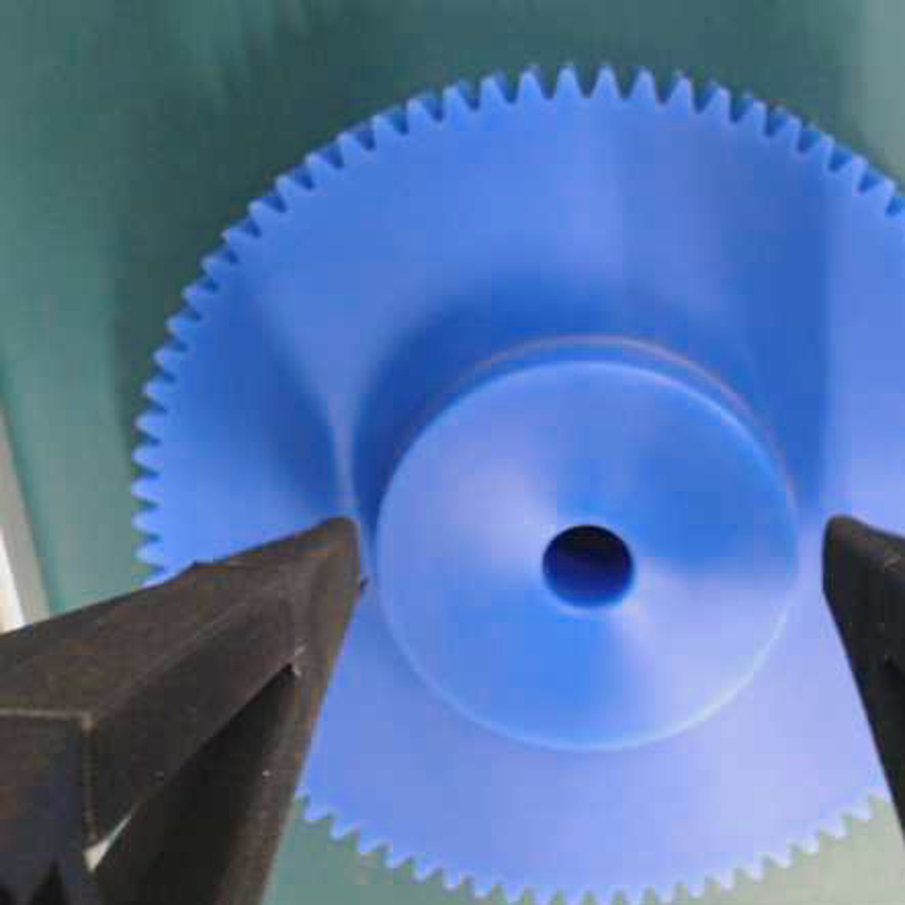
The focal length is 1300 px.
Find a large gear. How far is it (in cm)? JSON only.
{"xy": [586, 480], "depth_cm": 17.4}
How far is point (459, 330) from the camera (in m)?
0.176
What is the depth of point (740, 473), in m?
0.175
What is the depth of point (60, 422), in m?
0.192
